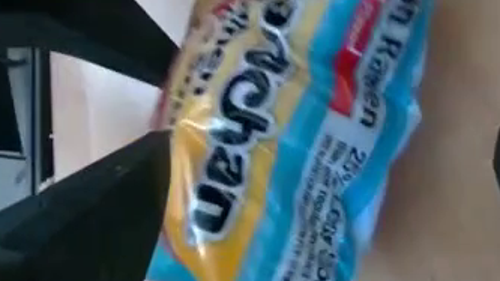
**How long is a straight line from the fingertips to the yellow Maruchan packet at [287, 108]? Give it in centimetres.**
Approximately 1.6 centimetres

